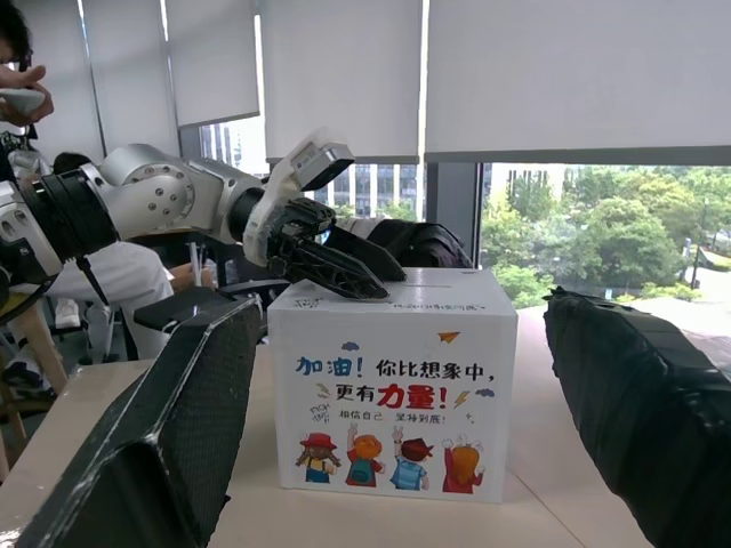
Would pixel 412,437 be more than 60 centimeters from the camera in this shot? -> No.
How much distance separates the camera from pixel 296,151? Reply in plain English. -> Seen from the camera, pixel 296,151 lies at a depth of 34 centimeters.
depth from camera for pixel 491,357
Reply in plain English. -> Pixel 491,357 appears at a camera distance of 30 centimeters.
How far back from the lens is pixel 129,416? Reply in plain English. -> The camera depth at pixel 129,416 is 6 centimeters.
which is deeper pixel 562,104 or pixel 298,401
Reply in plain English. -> Between pixel 562,104 and pixel 298,401, the greater distance from the camera belongs to pixel 562,104.
